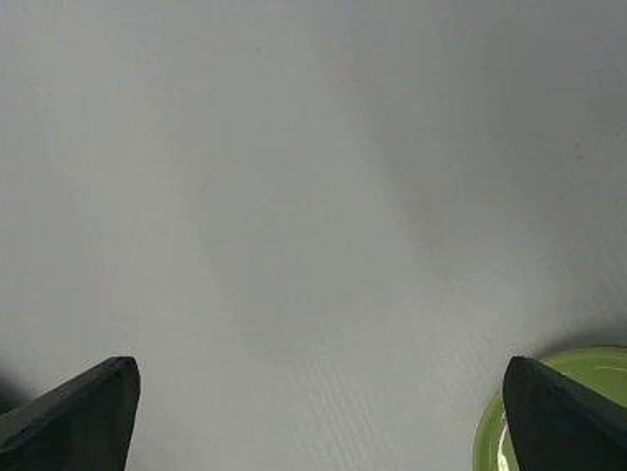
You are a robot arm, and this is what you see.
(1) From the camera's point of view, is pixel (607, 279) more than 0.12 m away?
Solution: Yes
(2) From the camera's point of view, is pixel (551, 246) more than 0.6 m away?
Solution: No
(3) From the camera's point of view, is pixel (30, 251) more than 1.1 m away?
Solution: No
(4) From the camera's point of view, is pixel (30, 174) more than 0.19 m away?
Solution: Yes
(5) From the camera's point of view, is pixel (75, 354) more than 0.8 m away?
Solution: No
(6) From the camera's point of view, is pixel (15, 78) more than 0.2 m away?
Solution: Yes
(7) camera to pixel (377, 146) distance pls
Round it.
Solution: 0.30 m
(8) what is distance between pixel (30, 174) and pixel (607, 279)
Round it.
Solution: 0.36 m
